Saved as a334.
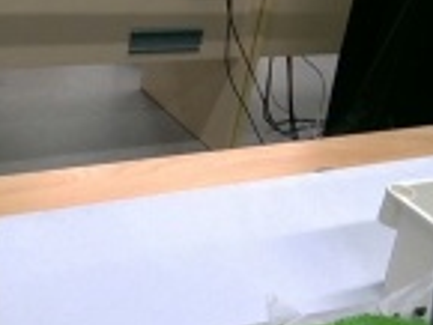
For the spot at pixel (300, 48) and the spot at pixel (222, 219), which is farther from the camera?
spot at pixel (300, 48)
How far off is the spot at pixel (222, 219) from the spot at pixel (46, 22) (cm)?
110.3
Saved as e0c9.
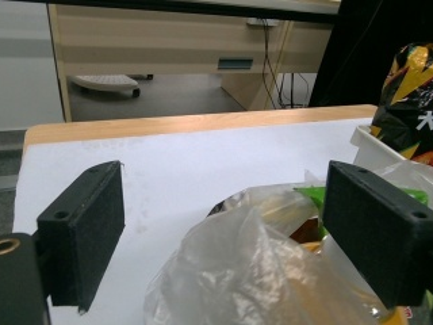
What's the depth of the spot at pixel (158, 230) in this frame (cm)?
30.3
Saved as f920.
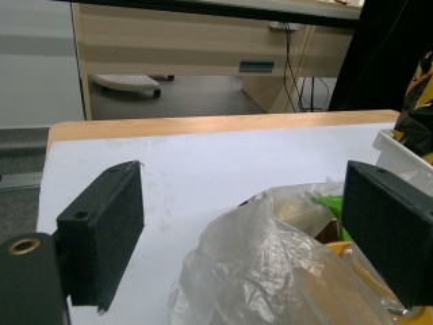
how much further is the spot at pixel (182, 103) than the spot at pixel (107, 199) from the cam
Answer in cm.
183.6
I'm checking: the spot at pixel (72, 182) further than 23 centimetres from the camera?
yes
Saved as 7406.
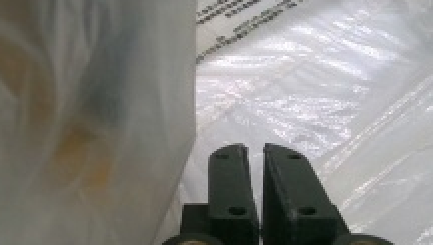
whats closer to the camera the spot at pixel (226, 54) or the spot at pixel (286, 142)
spot at pixel (286, 142)
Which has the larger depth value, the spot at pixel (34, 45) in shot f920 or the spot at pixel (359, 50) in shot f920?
spot at pixel (359, 50) in shot f920
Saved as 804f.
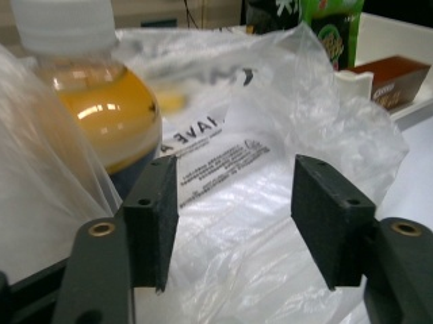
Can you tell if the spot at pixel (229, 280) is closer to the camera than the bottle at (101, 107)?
no
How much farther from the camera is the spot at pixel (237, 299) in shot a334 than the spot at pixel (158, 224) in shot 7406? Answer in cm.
30.5
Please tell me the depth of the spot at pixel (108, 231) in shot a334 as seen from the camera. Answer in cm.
47.1
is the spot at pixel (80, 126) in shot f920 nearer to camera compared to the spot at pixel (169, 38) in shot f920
yes
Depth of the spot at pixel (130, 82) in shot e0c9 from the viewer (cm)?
183.2
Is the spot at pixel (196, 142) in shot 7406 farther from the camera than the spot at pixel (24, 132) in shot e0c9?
no
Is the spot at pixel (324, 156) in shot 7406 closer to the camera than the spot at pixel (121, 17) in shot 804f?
yes
